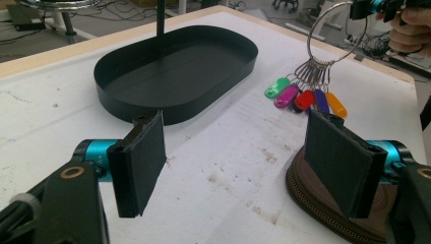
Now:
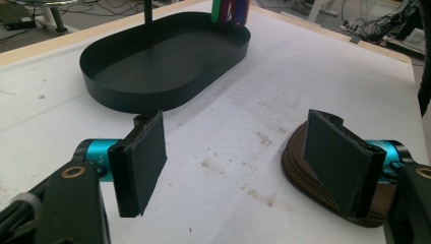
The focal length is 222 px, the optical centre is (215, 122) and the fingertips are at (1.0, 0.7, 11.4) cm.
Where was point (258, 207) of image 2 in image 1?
[263, 225]
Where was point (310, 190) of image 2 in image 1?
[313, 210]
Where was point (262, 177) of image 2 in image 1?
[267, 194]
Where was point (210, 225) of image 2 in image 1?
[216, 241]
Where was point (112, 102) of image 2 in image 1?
[123, 113]
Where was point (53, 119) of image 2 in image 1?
[66, 128]
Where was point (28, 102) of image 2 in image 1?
[43, 110]
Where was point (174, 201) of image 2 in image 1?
[181, 216]
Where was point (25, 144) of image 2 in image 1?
[39, 153]
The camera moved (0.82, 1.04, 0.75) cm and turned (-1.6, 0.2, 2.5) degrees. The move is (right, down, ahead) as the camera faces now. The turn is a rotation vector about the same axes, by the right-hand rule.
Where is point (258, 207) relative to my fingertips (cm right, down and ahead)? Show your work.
Match in image 1: (263, 225)
Lens distortion: small
Corrected for the turn = (263, 225) rotated by (1.6, -0.2, -2.5) degrees = (266, 215)
Disparity in x = 266 - 258 = 8 px, too small to triangulate
Estimated depth ~ 19.1 cm
Right of the camera ~ 3.7 cm
Down from the camera ~ 7.5 cm
From the fingertips = (right, down, depth) - fingertips = (3.7, 7.5, 19.1) - (1.0, 0.7, 11.4) = (2.7, 6.8, 7.7) cm
Is that point where the fingertips would close? no
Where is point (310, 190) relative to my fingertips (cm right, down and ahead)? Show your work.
Match in image 1: (313, 210)
Lens distortion: small
Corrected for the turn = (313, 210) rotated by (1.6, -0.2, -2.5) degrees = (315, 199)
Disparity in y = 199 - 190 = 9 px, too small to triangulate
Estimated depth ~ 19.5 cm
Right of the camera = (x - centre x) * depth / focal length = (310 - 215) * 19.5 / 222 = 8.3 cm
Down from the camera = (y - centre y) * depth / focal length = (190 - 122) * 19.5 / 222 = 6.0 cm
From the fingertips = (right, down, depth) - fingertips = (8.3, 6.0, 19.5) - (1.0, 0.7, 11.4) = (7.3, 5.3, 8.1) cm
Is that point where the fingertips would close? no
